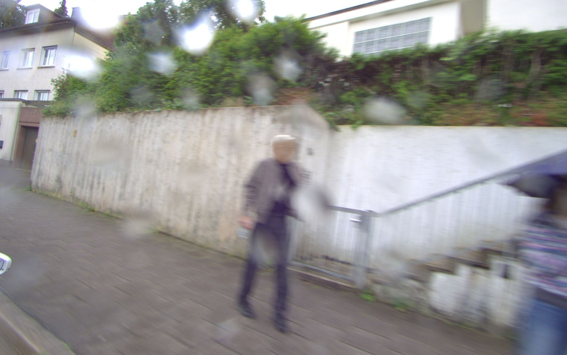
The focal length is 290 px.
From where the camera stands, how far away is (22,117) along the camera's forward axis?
15907mm

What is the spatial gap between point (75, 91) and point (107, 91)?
75.3 inches

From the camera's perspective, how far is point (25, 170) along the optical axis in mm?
15366

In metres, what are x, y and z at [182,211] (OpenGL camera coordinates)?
(-2.18, -0.54, -6.18)

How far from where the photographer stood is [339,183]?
5750 mm

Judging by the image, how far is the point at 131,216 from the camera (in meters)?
7.11

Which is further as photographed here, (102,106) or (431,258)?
(102,106)

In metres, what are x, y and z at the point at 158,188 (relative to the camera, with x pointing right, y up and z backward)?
(-2.87, -0.07, -6.63)

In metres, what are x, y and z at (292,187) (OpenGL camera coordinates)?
(0.09, -0.02, -3.19)

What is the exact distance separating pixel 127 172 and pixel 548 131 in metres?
8.44

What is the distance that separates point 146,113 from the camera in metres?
7.14

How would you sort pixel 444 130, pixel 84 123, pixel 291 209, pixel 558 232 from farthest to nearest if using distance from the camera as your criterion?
pixel 84 123 > pixel 444 130 > pixel 291 209 > pixel 558 232

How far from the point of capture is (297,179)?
10.1 ft

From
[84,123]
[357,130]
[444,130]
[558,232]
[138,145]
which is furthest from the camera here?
[84,123]

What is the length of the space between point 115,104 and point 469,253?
30.0 ft

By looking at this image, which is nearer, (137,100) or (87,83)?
(137,100)

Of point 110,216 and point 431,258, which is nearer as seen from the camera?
point 431,258

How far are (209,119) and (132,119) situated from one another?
2812 mm

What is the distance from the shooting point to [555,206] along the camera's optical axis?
1.79 m

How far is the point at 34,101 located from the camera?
15.9 m

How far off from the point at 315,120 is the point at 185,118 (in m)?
2.99

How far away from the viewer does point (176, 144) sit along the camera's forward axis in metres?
6.47

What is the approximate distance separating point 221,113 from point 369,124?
296 centimetres
